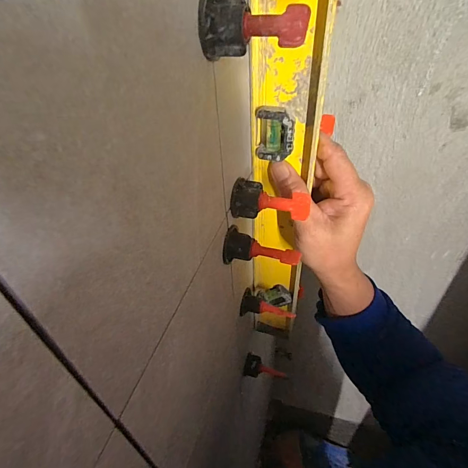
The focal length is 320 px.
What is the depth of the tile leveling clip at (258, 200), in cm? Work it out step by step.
Endpoints: (230, 197), (310, 202)
Physical size ≈ 6.3 cm
Apparent size = √((310 - 230)² + (202 - 197)²) = 80 px
Distance from the camera = focal length × physical size / apparent size = 320 × 6.3 / 80 = 25.2 cm
